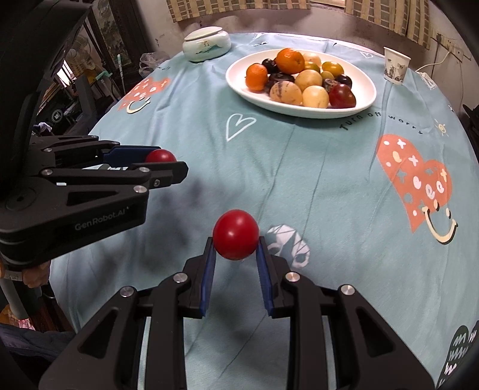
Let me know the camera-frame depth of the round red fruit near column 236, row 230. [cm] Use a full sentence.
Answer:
From where the picture was taken, the round red fruit near column 236, row 230 is about 10.4 centimeters away.
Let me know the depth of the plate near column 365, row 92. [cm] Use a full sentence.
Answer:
From where the picture was taken, the plate near column 365, row 92 is about 21.0 centimeters away.
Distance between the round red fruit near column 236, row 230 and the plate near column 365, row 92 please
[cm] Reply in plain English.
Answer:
Straight-line distance, the round red fruit near column 236, row 230 to the plate near column 365, row 92: 29.9 centimeters.
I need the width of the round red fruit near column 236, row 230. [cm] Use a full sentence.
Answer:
For the round red fruit near column 236, row 230, the width is 2.8 centimeters.
